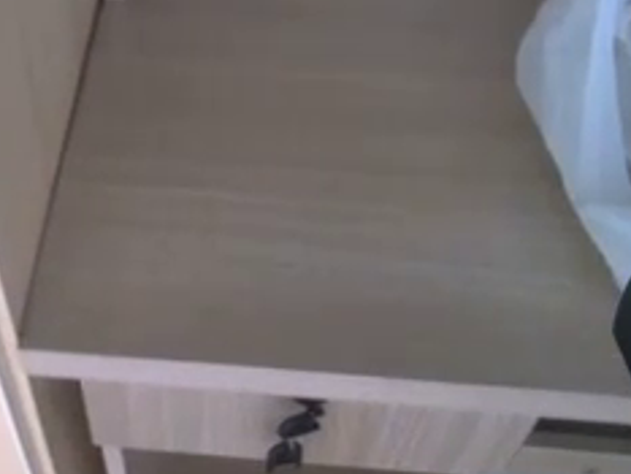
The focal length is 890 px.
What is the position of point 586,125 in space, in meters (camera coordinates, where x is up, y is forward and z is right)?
(0.060, 0.551, 0.149)

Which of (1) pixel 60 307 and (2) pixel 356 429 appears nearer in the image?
(1) pixel 60 307

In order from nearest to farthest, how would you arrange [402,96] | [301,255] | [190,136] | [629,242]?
[629,242]
[301,255]
[190,136]
[402,96]

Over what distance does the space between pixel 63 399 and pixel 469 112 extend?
0.342m

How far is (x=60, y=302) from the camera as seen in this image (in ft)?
1.680

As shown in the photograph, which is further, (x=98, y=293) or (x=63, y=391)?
(x=63, y=391)

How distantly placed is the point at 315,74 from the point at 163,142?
12.8cm

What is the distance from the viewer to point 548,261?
57.8cm

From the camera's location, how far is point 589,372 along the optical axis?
1.726 feet

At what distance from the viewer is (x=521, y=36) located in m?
0.724

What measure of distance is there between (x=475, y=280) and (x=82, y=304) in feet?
0.764

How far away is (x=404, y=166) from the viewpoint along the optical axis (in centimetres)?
62.0

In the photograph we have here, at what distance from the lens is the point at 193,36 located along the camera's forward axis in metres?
0.683

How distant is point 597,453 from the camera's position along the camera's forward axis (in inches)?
23.77

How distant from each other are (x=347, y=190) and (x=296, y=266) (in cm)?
7.4

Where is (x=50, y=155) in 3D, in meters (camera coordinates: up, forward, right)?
(0.050, 0.552, -0.164)

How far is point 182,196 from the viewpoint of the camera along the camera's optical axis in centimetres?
57.8

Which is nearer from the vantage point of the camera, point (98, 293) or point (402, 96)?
point (98, 293)

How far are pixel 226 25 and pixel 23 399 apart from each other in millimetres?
324

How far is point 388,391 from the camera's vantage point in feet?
1.677

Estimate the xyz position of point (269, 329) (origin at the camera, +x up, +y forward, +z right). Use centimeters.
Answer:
(-5.3, 51.8, -2.8)

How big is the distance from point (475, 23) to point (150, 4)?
24.5 centimetres

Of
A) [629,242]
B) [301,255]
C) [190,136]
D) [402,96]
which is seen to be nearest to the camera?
[629,242]
